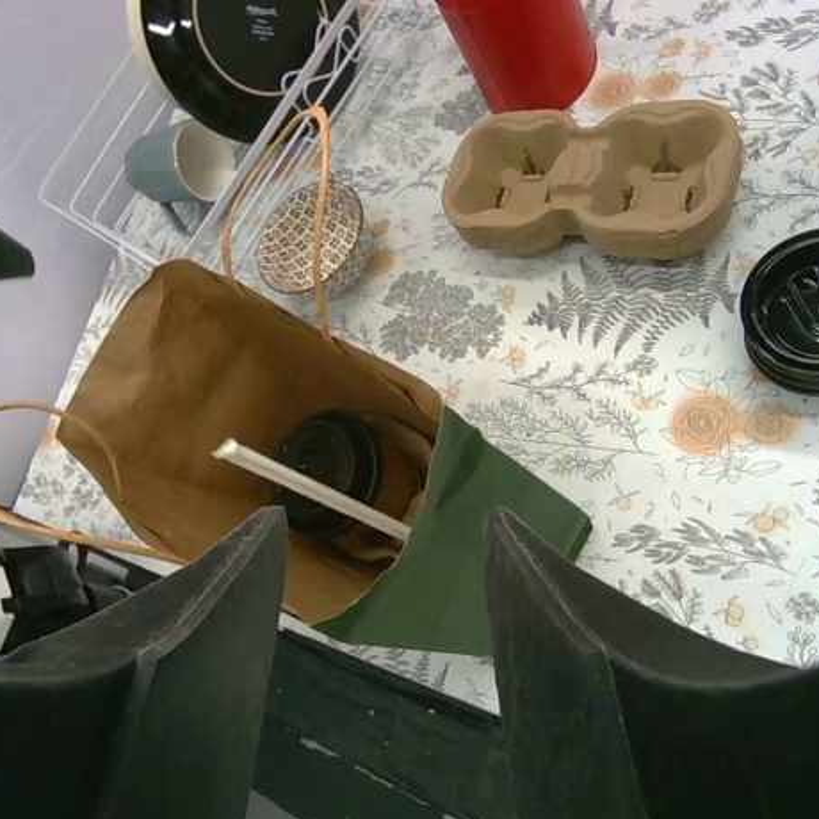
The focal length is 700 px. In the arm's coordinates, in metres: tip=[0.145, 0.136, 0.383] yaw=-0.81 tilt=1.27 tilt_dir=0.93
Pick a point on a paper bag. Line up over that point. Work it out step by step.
Paper bag: at (200, 364)
Where the gripper would land: (664, 640)
Gap right in the image ≈ -0.219 m
Gap up in the image ≈ 0.160 m
Image right, in the arm's axes = (cos(yaw), sin(yaw)) = (cos(-0.81), sin(-0.81)) = (0.689, -0.724)
Image up, in the arm's axes = (-sin(yaw), cos(yaw)) = (0.724, 0.689)
Move = gap right * image right + gap up * image up = -0.219 * (0.689, -0.724) + 0.160 * (0.724, 0.689) = (-0.035, 0.269) m
Goal = tip + move = (0.145, 0.136) + (-0.035, 0.269) = (0.110, 0.405) m
Length of the move = sqrt((-0.035)^2 + 0.269^2) = 0.271 m
Lined up already (within 0.02 m)? 0.271 >= 0.02, so no
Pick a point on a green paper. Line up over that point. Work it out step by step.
Green paper: at (426, 604)
Where the gripper would land: (664, 640)
Gap right in the image ≈ -0.079 m
Gap up in the image ≈ 0.009 m
Image right, in the arm's axes = (cos(yaw), sin(yaw)) = (cos(-0.81), sin(-0.81)) = (0.689, -0.724)
Image up, in the arm's axes = (-sin(yaw), cos(yaw)) = (0.724, 0.689)
Move = gap right * image right + gap up * image up = -0.079 * (0.689, -0.724) + 0.009 * (0.724, 0.689) = (-0.048, 0.063) m
Goal = tip + move = (0.145, 0.136) + (-0.048, 0.063) = (0.097, 0.199) m
Length of the move = sqrt((-0.048)^2 + 0.063^2) = 0.079 m
Lined up already (within 0.02 m)? 0.079 >= 0.02, so no
